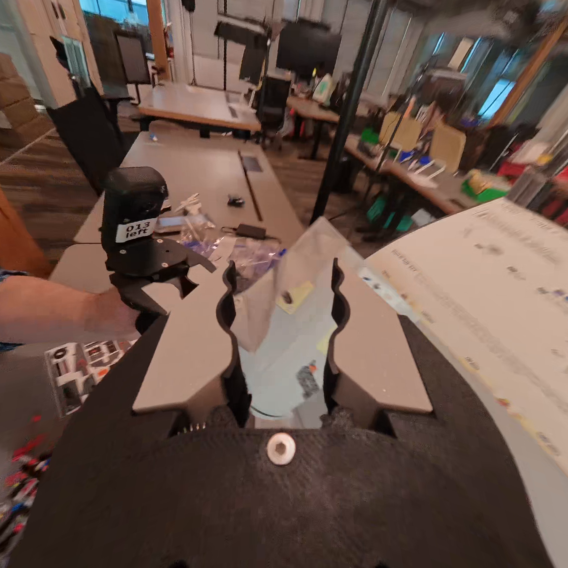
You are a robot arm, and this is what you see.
The depth gap between the large printed sheet at (467,295) and the farther sticker sheet at (73,372) is 17.9 cm.
The surface at (145,56) appears at a camera distance of 200.8 cm.
Measured from the camera, the farther of the surface at (485,443) and the surface at (309,301) is the surface at (309,301).
Of the surface at (303,219) and the surface at (117,319), the lower depth value goes to the surface at (117,319).
